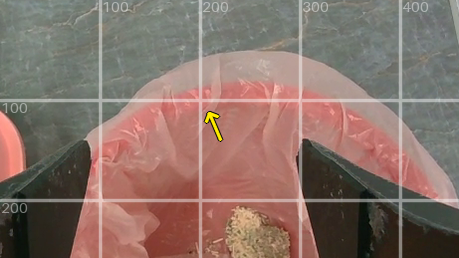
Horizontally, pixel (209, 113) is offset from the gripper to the right.
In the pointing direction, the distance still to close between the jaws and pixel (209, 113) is 70mm.
